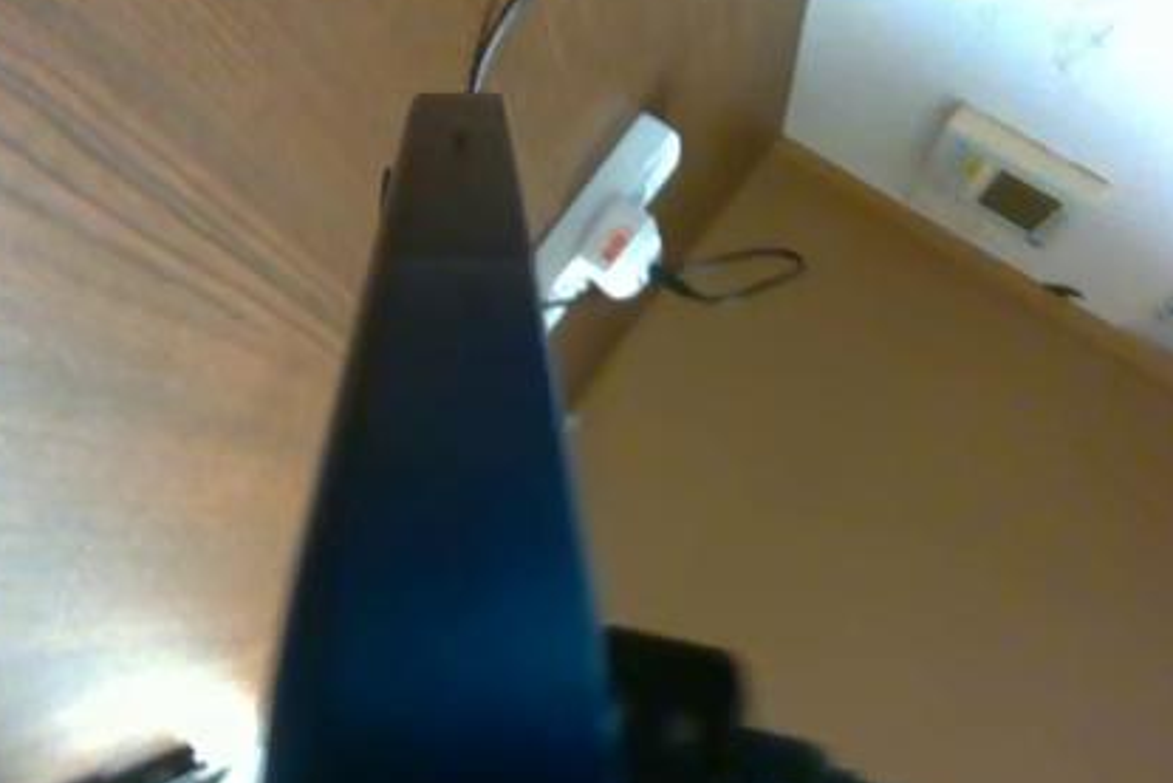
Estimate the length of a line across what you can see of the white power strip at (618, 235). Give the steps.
Real size ≈ 6.4 cm
Edges: (575, 201), (655, 264)
Size in the image = √((655 - 575)² + (264 - 201)²) = 102 px
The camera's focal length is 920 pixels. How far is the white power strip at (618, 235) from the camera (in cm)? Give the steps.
Depth = focal length × real size / size in the image = 920 × 6.4 / 102 = 57.7 cm
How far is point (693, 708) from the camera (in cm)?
24.0
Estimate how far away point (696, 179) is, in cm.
79.8
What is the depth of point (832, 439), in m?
0.907
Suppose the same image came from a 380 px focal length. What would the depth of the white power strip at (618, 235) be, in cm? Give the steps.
Depth = focal length × real size / size in the image = 380 × 6.4 / 102 = 23.8 cm
